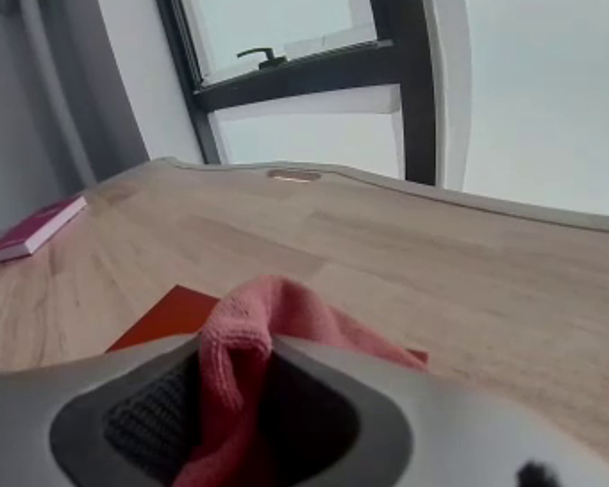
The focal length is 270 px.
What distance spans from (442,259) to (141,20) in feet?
4.103

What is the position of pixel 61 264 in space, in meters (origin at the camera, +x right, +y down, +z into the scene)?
(-0.356, 0.046, 0.301)

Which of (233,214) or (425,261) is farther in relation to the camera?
(233,214)

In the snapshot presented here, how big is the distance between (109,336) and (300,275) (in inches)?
6.96

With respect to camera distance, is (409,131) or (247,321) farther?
(409,131)

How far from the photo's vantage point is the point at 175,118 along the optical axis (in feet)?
3.188

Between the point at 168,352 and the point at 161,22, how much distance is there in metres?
1.282

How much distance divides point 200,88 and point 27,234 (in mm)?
914

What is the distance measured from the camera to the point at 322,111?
79.1 cm

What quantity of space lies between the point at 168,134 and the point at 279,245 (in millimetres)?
985

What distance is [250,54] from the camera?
0.791 metres

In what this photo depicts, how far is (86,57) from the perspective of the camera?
0.856 m

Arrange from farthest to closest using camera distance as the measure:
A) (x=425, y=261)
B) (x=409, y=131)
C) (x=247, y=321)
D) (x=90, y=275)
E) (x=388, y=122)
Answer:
(x=388, y=122), (x=409, y=131), (x=90, y=275), (x=425, y=261), (x=247, y=321)

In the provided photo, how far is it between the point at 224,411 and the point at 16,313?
0.345 m

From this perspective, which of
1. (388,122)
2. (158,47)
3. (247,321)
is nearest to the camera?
(247,321)

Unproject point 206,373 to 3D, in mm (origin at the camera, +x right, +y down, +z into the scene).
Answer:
(-31, 45, 84)

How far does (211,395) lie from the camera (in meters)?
0.083

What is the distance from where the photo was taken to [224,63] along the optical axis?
35.52 inches

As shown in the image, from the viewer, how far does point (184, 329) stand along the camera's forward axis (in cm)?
15.6

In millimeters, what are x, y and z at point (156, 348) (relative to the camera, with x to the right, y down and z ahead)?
(-49, 38, 82)

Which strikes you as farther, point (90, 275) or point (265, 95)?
point (265, 95)

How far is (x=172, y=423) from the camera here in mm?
73

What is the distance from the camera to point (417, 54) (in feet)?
1.607
